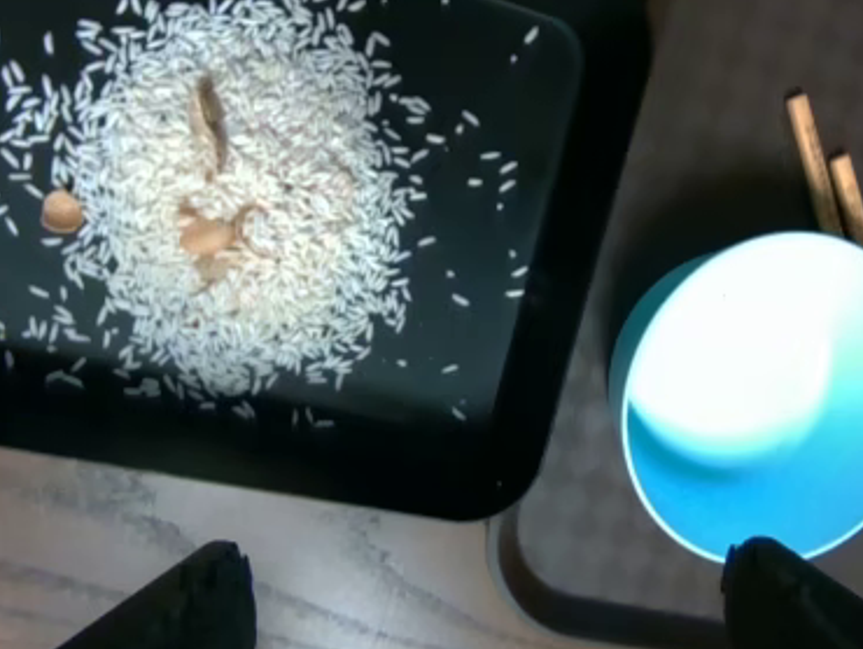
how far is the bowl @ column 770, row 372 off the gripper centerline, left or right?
Approximately 118 millimeters right.

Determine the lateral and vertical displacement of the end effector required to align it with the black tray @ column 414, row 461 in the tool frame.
It's 26 millimeters left and 104 millimeters down.

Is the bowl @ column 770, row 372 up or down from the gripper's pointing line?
It's down.

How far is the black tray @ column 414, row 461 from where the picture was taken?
Maybe 286 millimeters.

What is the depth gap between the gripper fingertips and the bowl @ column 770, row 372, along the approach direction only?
196 millimeters along the approach axis.

